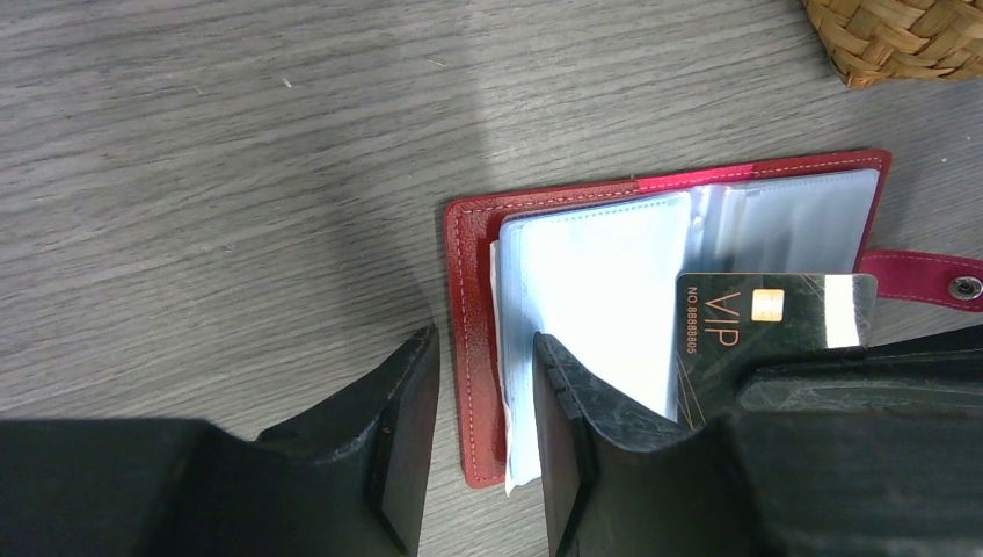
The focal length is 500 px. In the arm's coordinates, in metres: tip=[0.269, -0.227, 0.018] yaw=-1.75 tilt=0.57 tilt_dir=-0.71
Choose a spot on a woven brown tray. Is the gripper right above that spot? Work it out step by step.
Woven brown tray: pixel (892, 40)
Going straight down, the gripper lands at: (476, 334)
Gap right in the picture ≈ 0.101 m
Gap up in the picture ≈ 0.083 m
Picture right, in the arm's axes = (cos(yaw), sin(yaw)) = (cos(-1.75), sin(-1.75)) = (-0.178, -0.984)
Picture up, in the arm's axes = (-sin(yaw), cos(yaw)) = (0.984, -0.178)
Move = gap right · picture right + gap up · picture up = 0.101 · (-0.178, -0.984) + 0.083 · (0.984, -0.178) = (0.064, -0.114) m
Goal = tip + move = (0.269, -0.227) + (0.064, -0.114) = (0.333, -0.341) m
Distance to move = √(0.064² + (-0.114)²) = 0.131 m
Lined up (within 0.02 m)? 0.131 ≥ 0.02, so no
